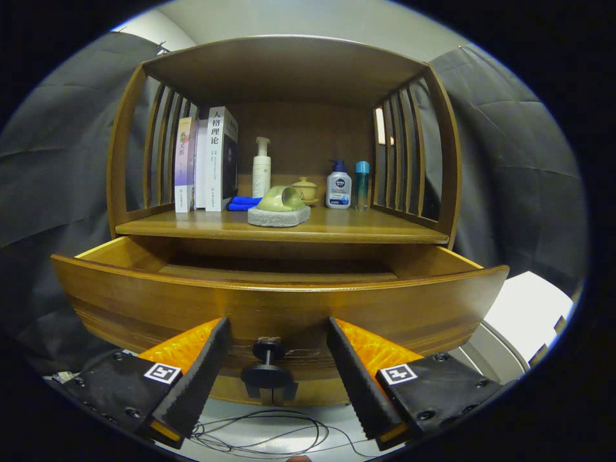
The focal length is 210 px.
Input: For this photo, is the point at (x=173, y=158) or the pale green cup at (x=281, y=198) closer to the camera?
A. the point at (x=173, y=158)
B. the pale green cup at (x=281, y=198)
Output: B
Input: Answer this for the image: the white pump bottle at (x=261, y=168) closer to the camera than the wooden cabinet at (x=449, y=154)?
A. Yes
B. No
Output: B
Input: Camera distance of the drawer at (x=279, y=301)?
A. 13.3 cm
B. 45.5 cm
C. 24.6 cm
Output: A
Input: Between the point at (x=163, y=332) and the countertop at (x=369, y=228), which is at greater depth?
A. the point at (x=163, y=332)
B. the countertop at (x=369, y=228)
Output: B
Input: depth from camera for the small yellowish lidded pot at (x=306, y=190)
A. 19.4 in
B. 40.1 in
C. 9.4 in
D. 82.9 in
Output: A
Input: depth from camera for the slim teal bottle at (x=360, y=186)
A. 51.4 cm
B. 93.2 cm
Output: A
